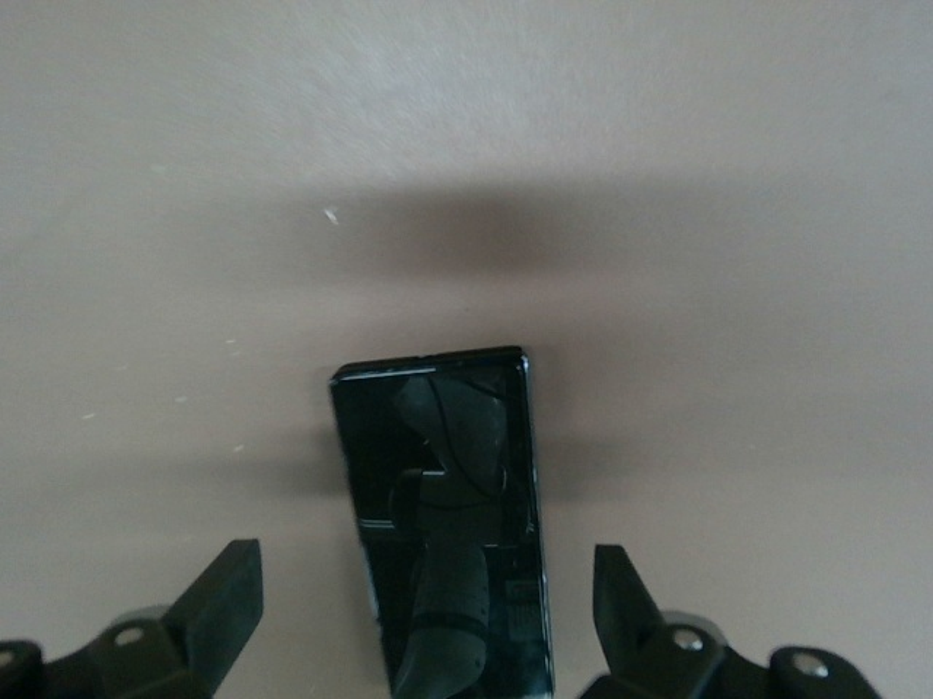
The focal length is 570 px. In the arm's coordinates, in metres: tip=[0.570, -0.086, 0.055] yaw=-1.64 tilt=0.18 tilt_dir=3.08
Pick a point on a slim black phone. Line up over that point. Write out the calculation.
Slim black phone: pixel (435, 428)
Spot straight below the gripper: (439, 474)
Offset right in the image ≈ -0.001 m
Offset up in the image ≈ 0.018 m
Image right, in the arm's axes = (cos(yaw), sin(yaw)) = (cos(-1.64), sin(-1.64)) = (-0.069, -0.998)
Image up, in the arm's axes = (-sin(yaw), cos(yaw)) = (0.998, -0.069)
Move = offset right × image right + offset up × image up = -0.001 × (-0.069, -0.998) + 0.018 × (0.998, -0.069) = (0.018, 0.000) m
Target = tip + move = (0.570, -0.086) + (0.018, 0.000) = (0.588, -0.086) m
Distance to move = √(0.018² + 0.000²) = 0.018 m
Lined up to begin with (within 0.02 m)? 0.018 < 0.02, so yes
